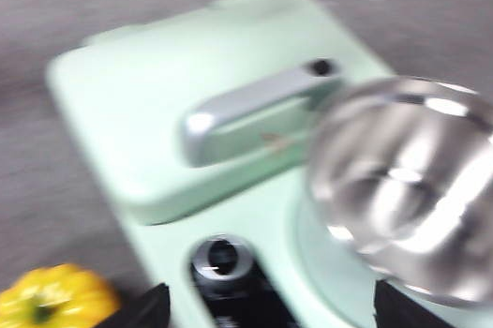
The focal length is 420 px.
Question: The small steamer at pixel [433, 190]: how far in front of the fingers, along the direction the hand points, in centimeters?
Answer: 16.8 centimeters more.

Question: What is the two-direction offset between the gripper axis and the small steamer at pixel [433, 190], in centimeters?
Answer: It's 11.0 centimeters to the right and 3.1 centimeters down.

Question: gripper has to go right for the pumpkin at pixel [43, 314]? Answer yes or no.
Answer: No

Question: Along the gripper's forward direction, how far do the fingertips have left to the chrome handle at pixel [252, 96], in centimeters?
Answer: I'd say 18.8 centimeters.

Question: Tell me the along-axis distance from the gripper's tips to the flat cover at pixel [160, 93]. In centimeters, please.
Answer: Around 23.1 centimeters to go.

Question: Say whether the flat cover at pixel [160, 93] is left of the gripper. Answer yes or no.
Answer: Yes

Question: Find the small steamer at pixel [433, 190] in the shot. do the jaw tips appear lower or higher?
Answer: The jaw tips are lower in the shot.

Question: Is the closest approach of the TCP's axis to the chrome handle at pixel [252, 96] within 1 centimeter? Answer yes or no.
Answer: No

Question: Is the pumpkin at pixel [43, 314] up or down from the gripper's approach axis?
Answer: To aim directly at the pumpkin at pixel [43, 314], the end effector must shift, in its own frame, down.

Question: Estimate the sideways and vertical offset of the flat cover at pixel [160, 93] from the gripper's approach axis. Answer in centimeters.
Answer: To center the flat cover at pixel [160, 93] on the tool axis, the gripper moves 8.7 centimeters to the left and 2.7 centimeters up.

